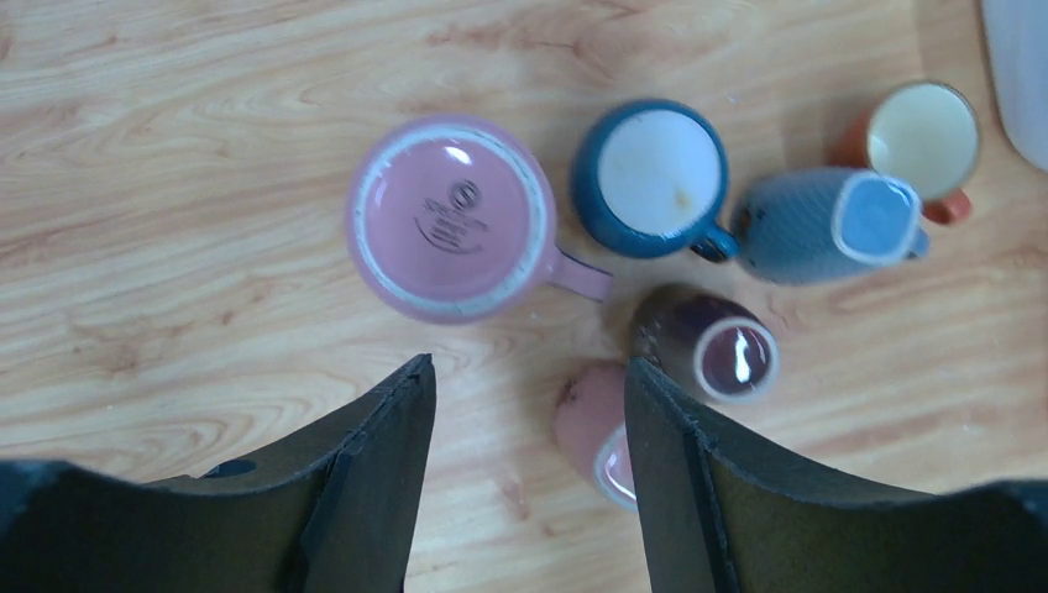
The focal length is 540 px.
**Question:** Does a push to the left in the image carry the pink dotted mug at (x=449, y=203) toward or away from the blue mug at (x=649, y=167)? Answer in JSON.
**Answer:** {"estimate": "away from"}

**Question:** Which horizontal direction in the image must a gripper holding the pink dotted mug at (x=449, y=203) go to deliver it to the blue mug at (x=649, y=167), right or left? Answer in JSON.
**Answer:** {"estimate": "right"}

